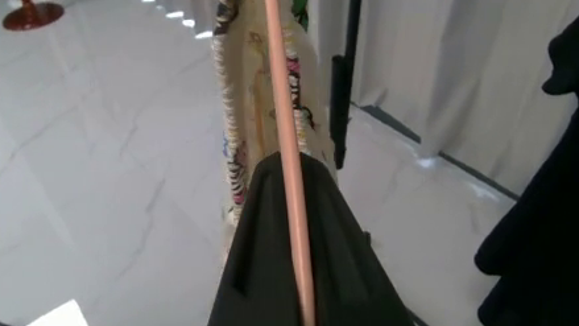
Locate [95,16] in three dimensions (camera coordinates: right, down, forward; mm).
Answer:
(-1265, -956, 2683)

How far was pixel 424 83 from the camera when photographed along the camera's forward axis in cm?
159.5

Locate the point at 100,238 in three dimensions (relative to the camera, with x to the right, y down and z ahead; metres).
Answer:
(-0.660, 0.263, 1.421)

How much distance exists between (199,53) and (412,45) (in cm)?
117.3

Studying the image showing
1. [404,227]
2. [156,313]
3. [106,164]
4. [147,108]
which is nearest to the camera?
[156,313]

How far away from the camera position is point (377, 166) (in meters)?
1.669

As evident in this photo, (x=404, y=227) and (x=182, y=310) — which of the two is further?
(x=404, y=227)

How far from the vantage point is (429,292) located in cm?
128.3

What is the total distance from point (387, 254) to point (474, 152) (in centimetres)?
52.9

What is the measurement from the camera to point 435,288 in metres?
1.293

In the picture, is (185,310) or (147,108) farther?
(147,108)

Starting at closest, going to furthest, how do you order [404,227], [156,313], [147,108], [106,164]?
[156,313] → [404,227] → [106,164] → [147,108]

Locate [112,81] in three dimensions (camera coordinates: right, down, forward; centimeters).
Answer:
(-91.7, -42.4, 213.6)

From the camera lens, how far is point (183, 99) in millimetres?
2005

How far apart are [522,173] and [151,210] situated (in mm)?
1296

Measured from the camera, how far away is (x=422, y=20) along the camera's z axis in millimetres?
1541

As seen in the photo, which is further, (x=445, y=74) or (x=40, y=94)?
(x=40, y=94)

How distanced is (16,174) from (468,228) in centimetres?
172.6

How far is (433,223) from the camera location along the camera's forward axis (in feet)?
4.814

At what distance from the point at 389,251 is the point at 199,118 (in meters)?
1.016

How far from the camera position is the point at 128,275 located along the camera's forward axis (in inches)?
51.91

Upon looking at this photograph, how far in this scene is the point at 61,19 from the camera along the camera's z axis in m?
2.666

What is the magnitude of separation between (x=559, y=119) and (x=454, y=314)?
65.7 centimetres
